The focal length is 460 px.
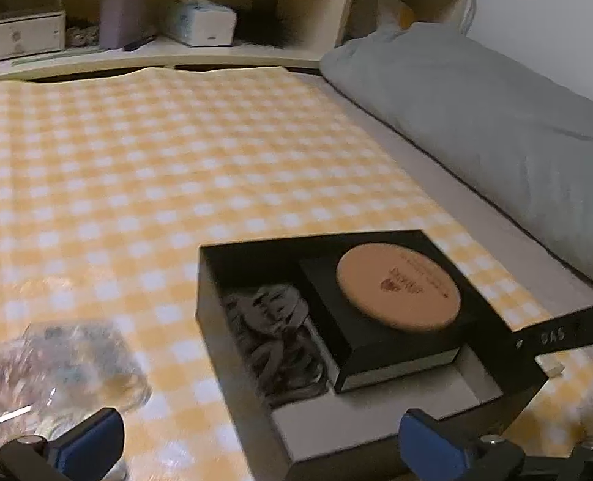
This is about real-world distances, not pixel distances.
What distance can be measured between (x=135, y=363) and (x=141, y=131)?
0.348 metres

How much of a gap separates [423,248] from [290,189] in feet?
0.622

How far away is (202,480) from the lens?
236 mm

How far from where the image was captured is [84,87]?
2.001 feet

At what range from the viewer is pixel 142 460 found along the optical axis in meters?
0.238

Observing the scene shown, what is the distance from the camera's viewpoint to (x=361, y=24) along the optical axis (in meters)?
1.015

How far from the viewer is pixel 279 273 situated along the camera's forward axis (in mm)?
352

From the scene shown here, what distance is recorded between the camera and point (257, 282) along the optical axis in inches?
13.60

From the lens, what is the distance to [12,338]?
284 millimetres

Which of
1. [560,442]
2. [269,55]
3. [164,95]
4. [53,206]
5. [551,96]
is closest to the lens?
[560,442]

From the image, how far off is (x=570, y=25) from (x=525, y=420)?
0.847 meters

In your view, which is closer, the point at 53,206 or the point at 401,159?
the point at 53,206

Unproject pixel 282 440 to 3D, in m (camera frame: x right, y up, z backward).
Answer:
(-0.006, -0.093, -0.200)

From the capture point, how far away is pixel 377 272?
0.342 m

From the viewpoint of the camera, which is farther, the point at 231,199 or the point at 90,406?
the point at 231,199

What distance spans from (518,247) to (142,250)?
465 millimetres

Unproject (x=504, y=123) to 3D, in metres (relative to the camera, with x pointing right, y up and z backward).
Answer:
(0.313, 0.185, -0.626)

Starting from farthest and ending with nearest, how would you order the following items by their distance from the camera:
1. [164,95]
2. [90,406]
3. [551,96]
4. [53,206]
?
[551,96]
[164,95]
[53,206]
[90,406]

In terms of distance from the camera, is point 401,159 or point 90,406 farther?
point 401,159

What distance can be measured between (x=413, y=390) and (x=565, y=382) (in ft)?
0.576

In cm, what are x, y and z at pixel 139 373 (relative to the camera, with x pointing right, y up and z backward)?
(-10.7, -8.9, -28.9)

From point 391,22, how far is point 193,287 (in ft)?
2.975

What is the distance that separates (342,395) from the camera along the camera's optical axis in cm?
30.9
